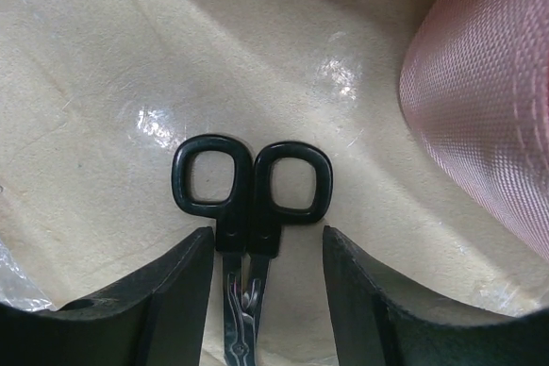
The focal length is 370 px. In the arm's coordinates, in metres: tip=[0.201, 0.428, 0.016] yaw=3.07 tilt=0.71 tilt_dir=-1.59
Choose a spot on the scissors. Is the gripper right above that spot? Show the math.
Scissors: at (249, 218)
Going straight down, the gripper lands at: (267, 235)
Offset right in the picture ~ -0.008 m
Offset up in the picture ~ 0.007 m
Picture right, in the arm's axes = (cos(yaw), sin(yaw)) = (cos(3.07), sin(3.07)) = (-0.997, 0.072)
Picture up, in the arm's axes = (-sin(yaw), cos(yaw)) = (-0.072, -0.997)
Move = offset right * picture right + offset up * picture up = -0.008 * (-0.997, 0.072) + 0.007 * (-0.072, -0.997) = (0.007, -0.008) m
Target = tip + move = (0.201, 0.428) + (0.007, -0.008) = (0.208, 0.420) m
Length of the move = sqrt(0.007**2 + (-0.008)**2) = 0.011 m
Lined up (within 0.02 m)? 0.011 < 0.02, so yes
